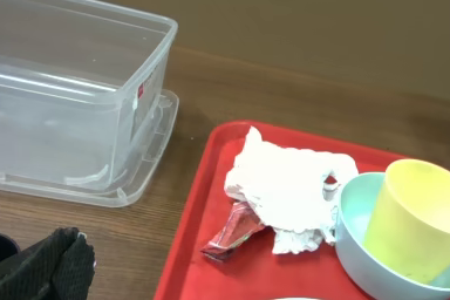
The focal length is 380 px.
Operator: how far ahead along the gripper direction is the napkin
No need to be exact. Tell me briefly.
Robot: Looking down the gripper's axis, the fingertips are behind the napkin by 0.20 m.
